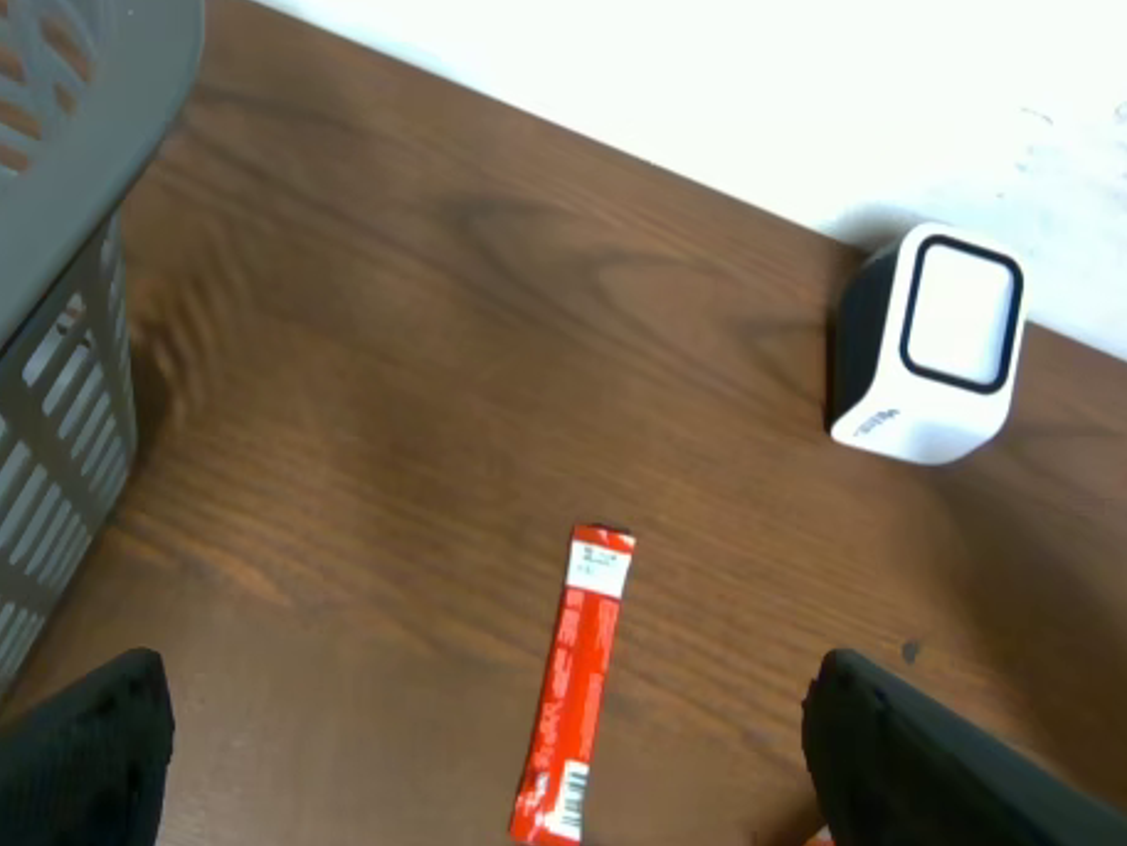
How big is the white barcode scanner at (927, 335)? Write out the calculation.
Physical size: about 13.9 cm
Edges: (908, 459), (944, 227)
Size in the image = sqrt((944 - 908)^2 + (459 - 227)^2) = 235 px
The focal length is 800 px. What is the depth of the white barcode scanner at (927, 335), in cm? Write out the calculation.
Distance = focal length * physical size / size in the image = 800 * 13.9 / 235 = 47.3 cm
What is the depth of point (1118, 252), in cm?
51.0
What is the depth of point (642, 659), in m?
0.421
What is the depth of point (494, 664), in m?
0.403
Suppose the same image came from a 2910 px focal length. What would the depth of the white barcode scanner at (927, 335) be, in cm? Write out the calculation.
Distance = focal length * physical size / size in the image = 2910 * 13.9 / 235 = 172.1 cm
